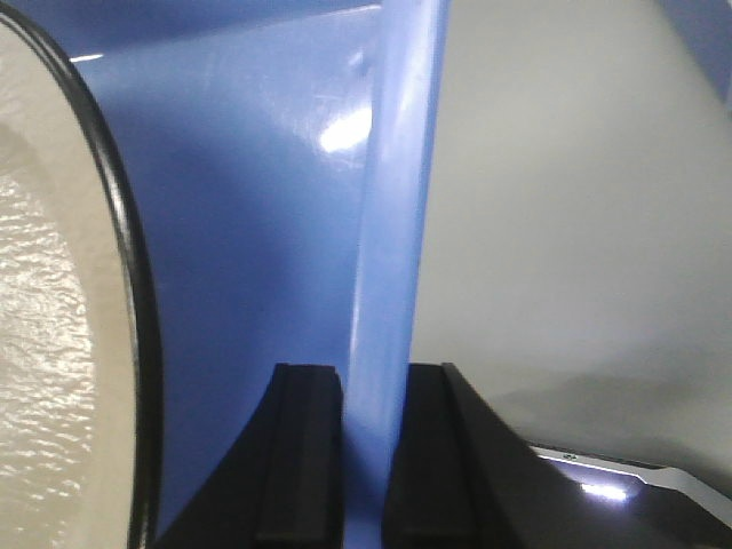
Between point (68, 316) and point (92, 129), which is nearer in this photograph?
point (92, 129)

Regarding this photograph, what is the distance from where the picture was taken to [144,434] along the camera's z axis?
101 millimetres

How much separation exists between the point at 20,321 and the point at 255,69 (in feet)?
0.317

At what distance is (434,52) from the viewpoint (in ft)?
0.367

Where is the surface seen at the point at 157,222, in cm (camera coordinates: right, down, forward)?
(-6.4, -1.0, 17.5)

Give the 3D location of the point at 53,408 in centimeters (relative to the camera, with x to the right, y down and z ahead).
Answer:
(-8.2, 4.0, 15.0)

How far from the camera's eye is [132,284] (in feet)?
0.325

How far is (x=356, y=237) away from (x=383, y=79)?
43 millimetres

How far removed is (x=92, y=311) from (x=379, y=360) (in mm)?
64

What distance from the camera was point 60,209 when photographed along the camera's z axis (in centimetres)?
14.4

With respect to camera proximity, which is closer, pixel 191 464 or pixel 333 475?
pixel 333 475

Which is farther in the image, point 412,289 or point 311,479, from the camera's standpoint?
point 412,289

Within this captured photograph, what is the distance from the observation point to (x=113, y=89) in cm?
19.3

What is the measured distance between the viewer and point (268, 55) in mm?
161

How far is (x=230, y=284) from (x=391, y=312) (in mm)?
72

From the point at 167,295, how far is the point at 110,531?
69 millimetres

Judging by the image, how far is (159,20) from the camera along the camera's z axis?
17.5 centimetres

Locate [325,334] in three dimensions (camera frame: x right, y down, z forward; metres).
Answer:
(-0.011, 0.021, 0.153)

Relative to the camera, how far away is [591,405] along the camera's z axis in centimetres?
103.7

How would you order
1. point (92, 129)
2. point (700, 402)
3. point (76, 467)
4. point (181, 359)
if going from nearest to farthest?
point (92, 129), point (76, 467), point (181, 359), point (700, 402)

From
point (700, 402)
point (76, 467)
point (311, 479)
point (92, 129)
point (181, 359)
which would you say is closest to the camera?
point (311, 479)

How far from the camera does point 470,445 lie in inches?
3.26

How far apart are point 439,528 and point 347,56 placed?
0.118 meters
